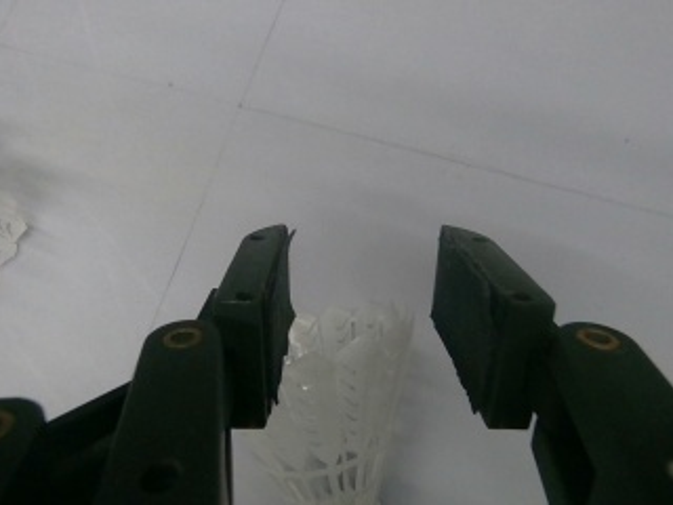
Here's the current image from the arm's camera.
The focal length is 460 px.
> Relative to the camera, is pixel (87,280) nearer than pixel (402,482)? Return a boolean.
false
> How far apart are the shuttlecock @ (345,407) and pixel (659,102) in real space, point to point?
Best guess: 0.155 metres.
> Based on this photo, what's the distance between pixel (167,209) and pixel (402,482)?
Straight line: 0.126 metres.
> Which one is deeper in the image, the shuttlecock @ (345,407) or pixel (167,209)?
Pixel (167,209), it's more distant.
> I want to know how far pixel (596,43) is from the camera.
0.174 metres or so.
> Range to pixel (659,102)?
The depth is 0.166 metres.
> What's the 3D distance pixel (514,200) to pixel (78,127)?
My estimate is 0.172 metres.
